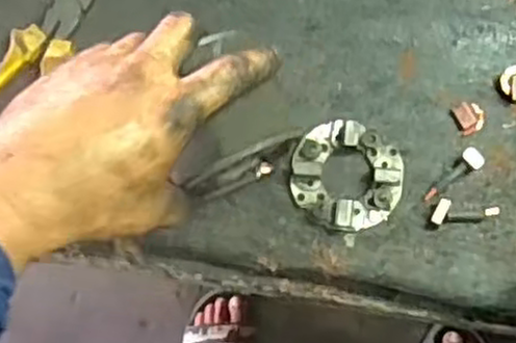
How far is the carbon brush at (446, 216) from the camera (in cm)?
48.4
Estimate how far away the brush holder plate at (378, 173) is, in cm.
48.8
